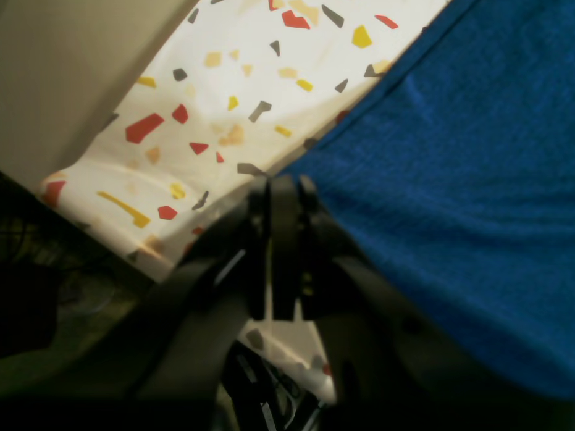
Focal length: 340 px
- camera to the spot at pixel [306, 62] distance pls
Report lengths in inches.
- 7.7 inches
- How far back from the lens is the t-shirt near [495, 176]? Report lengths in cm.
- 19.6 centimeters
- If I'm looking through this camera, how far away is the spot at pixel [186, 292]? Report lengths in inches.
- 2.7 inches
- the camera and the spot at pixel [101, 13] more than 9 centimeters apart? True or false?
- true
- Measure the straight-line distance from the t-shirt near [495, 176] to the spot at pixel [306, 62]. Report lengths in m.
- 0.128 meters
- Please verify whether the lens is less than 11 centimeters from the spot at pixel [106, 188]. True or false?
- false
